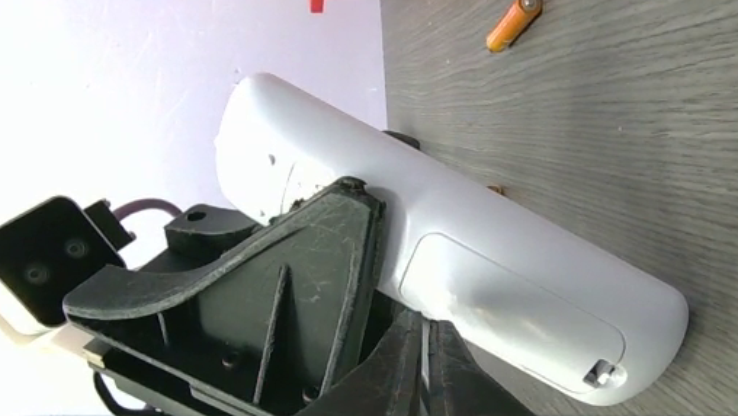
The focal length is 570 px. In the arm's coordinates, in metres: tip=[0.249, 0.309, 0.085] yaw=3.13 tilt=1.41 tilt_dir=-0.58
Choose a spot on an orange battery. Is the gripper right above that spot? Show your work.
Orange battery: at (523, 12)
Where the gripper would land: (497, 323)
Gap right in the image: about -0.094 m (measured parallel to the ground, though from here the point appears right of the landing spot)
Gap up in the image: about 0.088 m
Image right, in the arm's axes = (cos(yaw), sin(yaw)) = (cos(3.13), sin(3.13)) = (-1.000, 0.012)
Image up, in the arm's axes = (-sin(yaw), cos(yaw)) = (-0.012, -1.000)
Move = gap right * image right + gap up * image up = -0.094 * (-1.000, 0.012) + 0.088 * (-0.012, -1.000) = (0.093, -0.089) m
New position = tip + move = (0.249, 0.309) + (0.093, -0.089) = (0.342, 0.220) m
Length of the move = sqrt(0.093^2 + (-0.089)^2) = 0.129 m
Lined up (within 0.02 m)? 0.129 >= 0.02, so no
